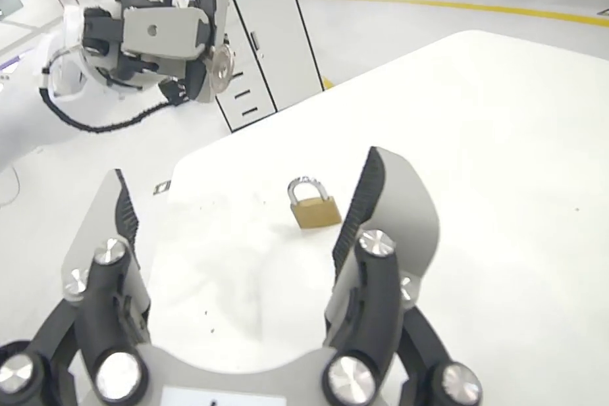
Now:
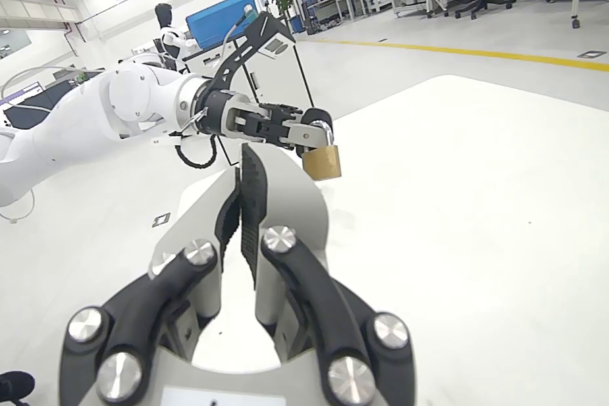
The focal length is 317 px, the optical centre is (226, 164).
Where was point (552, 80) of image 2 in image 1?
[570, 38]
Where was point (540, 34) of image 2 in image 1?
out of view
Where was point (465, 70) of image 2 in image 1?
[479, 27]
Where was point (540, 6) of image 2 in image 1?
out of view
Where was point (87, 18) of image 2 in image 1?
out of view
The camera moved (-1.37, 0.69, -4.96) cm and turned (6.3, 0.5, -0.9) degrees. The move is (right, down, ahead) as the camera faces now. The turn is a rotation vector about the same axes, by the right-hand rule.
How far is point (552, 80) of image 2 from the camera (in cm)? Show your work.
Same point in image 1: (570, 38)
Lens distortion: too large to triangulate
Depth by eye ≈ 166.4 cm
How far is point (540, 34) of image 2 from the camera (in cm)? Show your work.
Same point in image 1: out of view, so can't triangulate
Depth by eye ≈ 223.3 cm
